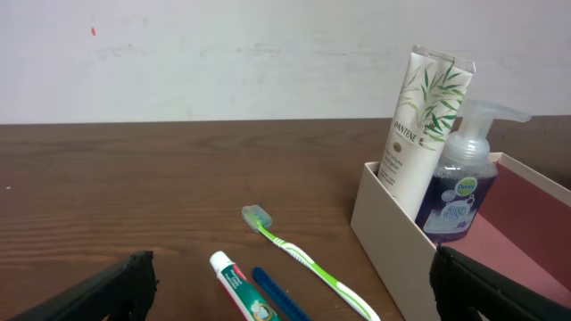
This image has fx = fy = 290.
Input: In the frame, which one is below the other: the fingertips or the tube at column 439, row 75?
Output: the fingertips
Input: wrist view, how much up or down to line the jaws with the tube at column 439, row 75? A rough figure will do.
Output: up by 33 mm
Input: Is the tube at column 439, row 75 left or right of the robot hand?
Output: right
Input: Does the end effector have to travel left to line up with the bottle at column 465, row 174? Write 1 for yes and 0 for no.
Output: 0
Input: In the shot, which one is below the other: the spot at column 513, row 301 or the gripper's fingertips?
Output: the spot at column 513, row 301
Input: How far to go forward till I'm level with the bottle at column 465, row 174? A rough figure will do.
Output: 186 mm
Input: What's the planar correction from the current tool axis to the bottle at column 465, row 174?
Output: right by 180 mm and down by 68 mm
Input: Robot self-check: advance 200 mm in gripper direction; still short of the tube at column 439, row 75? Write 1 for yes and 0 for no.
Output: 0
